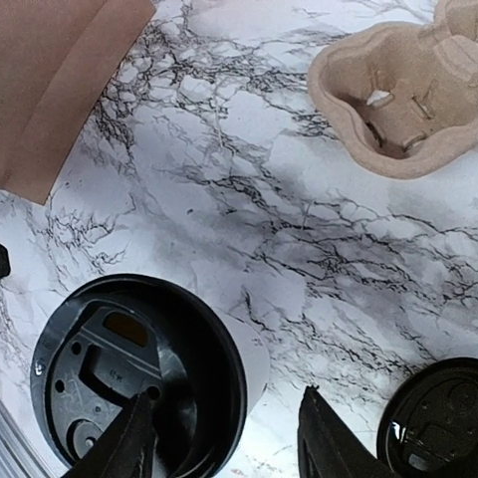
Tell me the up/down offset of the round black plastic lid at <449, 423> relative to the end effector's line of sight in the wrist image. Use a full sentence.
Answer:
To bring the jaws onto the round black plastic lid at <449, 423> vertically in the wrist view, the gripper should travel 8.0 centimeters down.
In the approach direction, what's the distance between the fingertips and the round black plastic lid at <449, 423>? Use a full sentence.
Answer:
Along where the gripper points, the separation between its tips and the round black plastic lid at <449, 423> is 2.6 centimeters.
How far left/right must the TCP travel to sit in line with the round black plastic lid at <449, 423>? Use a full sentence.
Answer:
The sideways correction needed to align the end effector with the round black plastic lid at <449, 423> is 13.6 centimeters to the right.
